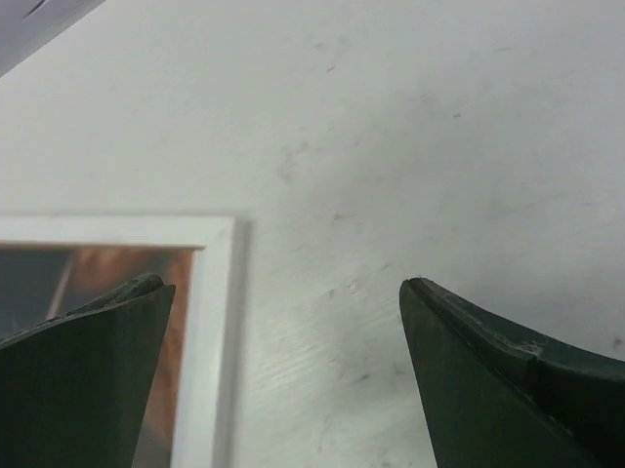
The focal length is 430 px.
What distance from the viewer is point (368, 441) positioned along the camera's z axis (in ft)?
0.802

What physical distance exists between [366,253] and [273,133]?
0.111m

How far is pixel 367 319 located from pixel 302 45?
20.4cm

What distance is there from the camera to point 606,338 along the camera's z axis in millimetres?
225

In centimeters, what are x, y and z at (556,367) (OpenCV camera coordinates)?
(4.1, 2.2, 7.2)

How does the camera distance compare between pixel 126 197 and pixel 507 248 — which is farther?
pixel 126 197

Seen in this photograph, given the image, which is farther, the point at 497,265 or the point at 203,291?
the point at 203,291

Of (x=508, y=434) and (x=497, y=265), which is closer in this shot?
(x=508, y=434)

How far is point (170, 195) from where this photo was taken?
0.316 m

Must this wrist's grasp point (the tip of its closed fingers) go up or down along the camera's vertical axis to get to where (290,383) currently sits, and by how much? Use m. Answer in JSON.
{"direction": "down", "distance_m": 0.075}

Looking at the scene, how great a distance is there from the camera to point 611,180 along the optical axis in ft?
0.788

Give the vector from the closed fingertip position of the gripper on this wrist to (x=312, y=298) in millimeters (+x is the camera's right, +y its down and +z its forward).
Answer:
(10, 23, 122)

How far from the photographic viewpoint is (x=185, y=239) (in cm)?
29.7

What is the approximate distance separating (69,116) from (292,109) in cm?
21.2

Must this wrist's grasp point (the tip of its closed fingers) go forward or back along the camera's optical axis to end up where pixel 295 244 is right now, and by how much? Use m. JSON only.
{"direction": "forward", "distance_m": 0.133}

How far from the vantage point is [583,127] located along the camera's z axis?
250mm

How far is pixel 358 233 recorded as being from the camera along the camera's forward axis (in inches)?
10.71

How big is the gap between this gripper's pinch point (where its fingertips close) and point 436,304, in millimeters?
55

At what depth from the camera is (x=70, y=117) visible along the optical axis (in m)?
0.364

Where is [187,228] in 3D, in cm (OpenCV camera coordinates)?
(-8.9, -0.4, 29.8)

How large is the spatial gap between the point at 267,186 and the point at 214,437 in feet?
0.551

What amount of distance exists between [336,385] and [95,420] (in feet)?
0.597

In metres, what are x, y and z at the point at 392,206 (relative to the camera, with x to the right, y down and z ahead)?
(0.050, -0.018, 0.270)

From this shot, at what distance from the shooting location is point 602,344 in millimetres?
225

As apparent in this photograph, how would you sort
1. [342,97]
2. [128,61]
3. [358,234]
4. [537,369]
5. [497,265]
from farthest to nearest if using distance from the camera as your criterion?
[128,61] > [342,97] > [358,234] > [497,265] > [537,369]

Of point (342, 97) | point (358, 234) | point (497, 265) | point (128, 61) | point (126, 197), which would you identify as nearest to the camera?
point (497, 265)
